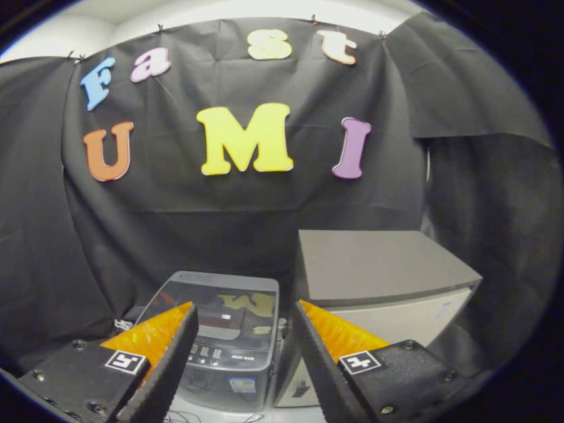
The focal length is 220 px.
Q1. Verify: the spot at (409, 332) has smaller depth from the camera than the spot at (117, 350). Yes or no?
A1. no

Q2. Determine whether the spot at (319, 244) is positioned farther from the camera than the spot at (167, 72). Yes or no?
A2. no

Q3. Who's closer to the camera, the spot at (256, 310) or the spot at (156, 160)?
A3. the spot at (256, 310)

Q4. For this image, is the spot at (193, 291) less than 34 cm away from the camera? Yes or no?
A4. no

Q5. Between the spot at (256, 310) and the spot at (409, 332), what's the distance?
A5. 41.8 cm

